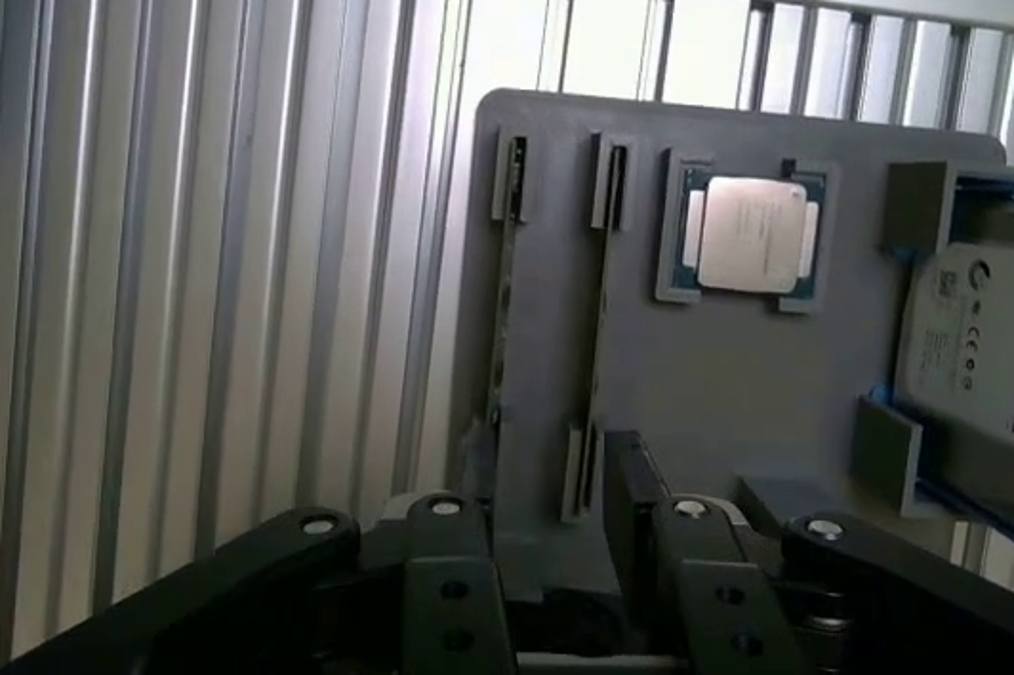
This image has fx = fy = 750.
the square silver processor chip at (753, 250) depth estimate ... 27.9 centimeters.
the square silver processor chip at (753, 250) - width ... 4.3 centimeters.
